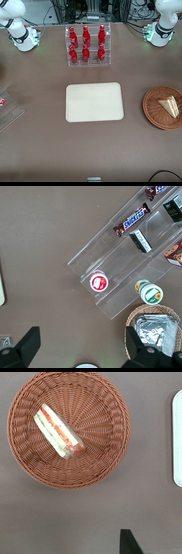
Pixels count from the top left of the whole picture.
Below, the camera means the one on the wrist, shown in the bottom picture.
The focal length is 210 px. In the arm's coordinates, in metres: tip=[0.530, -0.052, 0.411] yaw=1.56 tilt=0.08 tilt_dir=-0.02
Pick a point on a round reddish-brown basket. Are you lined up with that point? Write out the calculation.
Round reddish-brown basket: at (107, 451)
Where the gripper would land: (69, 458)
Offset right in the image: about 0.096 m
Offset up in the image: about -0.008 m, after correcting for the viewing angle (in raw pixels, the point is above the landing spot)
Image right, in the arm's axes = (cos(yaw), sin(yaw)) = (cos(1.56), sin(1.56)) = (0.011, 1.000)
Image up, in the arm's axes = (-sin(yaw), cos(yaw)) = (-1.000, 0.011)
Move = offset right * image right + offset up * image up = 0.096 * (0.011, 1.000) + (-0.008) * (-1.000, 0.011) = (0.009, 0.096) m
Target = tip + move = (0.530, -0.052) + (0.009, 0.096) = (0.539, 0.044) m
Distance to move = sqrt(0.009^2 + 0.096^2) = 0.096 m
Lined up (within 0.02 m)? 0.096 >= 0.02, so no
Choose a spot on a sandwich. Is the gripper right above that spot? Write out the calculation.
Sandwich: at (60, 431)
Where the gripper would land: (69, 458)
Offset right in the image: about -0.019 m
Offset up in the image: about 0.052 m
Image right, in the arm's axes = (cos(yaw), sin(yaw)) = (cos(1.56), sin(1.56)) = (0.011, 1.000)
Image up, in the arm's axes = (-sin(yaw), cos(yaw)) = (-1.000, 0.011)
Move = offset right * image right + offset up * image up = -0.019 * (0.011, 1.000) + 0.052 * (-1.000, 0.011) = (-0.052, -0.018) m
Target = tip + move = (0.530, -0.052) + (-0.052, -0.018) = (0.478, -0.070) m
Distance to move = sqrt((-0.052)^2 + (-0.018)^2) = 0.055 m
Lined up (within 0.02 m)? 0.055 >= 0.02, so no
